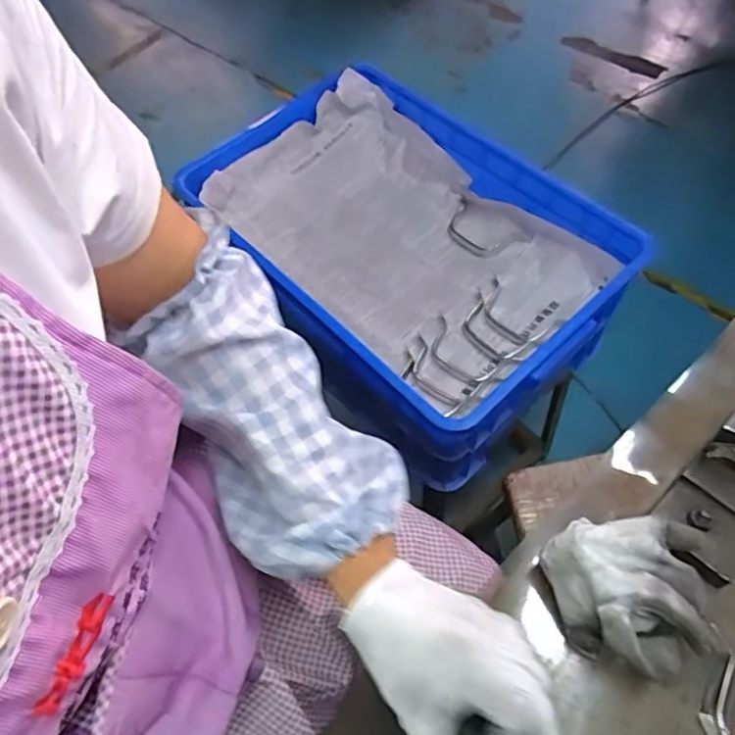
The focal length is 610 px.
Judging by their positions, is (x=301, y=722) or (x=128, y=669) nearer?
(x=128, y=669)

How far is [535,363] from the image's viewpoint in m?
0.651

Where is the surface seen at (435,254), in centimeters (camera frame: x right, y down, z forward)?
(9.7, -16.1, 87.2)

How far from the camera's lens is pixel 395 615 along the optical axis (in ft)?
1.134

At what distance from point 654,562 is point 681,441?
0.443 ft

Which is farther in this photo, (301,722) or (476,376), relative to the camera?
(476,376)

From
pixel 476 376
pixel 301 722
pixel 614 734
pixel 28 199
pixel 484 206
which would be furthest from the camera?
pixel 484 206

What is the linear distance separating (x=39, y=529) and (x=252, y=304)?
7.91 inches

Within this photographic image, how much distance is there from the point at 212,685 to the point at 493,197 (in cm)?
70.3

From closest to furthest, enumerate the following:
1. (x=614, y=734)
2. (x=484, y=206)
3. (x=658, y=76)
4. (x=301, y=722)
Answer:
(x=614, y=734), (x=301, y=722), (x=484, y=206), (x=658, y=76)

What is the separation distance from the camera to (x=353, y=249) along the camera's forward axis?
0.887m

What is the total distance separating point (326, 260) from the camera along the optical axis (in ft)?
2.891

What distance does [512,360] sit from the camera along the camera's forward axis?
76.0 centimetres

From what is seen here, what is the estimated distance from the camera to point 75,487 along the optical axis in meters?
0.261

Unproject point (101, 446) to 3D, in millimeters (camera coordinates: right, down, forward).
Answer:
(-118, 35, 271)

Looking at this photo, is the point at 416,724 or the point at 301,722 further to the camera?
the point at 301,722

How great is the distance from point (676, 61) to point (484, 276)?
1907 mm

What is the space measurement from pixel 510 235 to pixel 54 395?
2.372 ft

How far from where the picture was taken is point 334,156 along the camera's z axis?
0.937 m

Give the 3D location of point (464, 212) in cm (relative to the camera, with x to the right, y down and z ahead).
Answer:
(14.0, -22.5, 88.8)

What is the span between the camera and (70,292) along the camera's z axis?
0.264 m

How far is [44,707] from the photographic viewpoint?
0.863 ft

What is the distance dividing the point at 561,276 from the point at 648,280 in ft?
2.830
